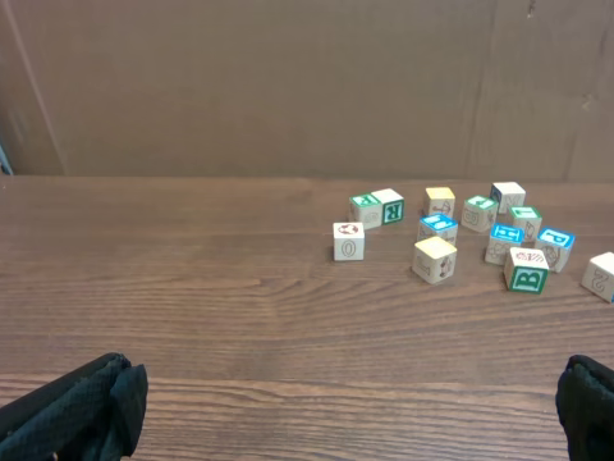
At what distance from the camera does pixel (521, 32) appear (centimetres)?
I'd estimate 50 cm.
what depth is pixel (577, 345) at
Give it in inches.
Its depth is about 12 in.
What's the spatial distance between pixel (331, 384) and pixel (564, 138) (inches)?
roughly 19 in
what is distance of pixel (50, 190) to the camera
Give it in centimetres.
I'd estimate 63 cm.
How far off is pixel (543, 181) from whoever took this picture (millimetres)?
Pixel (543, 181) sits about 588 mm away.
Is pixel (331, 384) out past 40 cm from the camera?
No
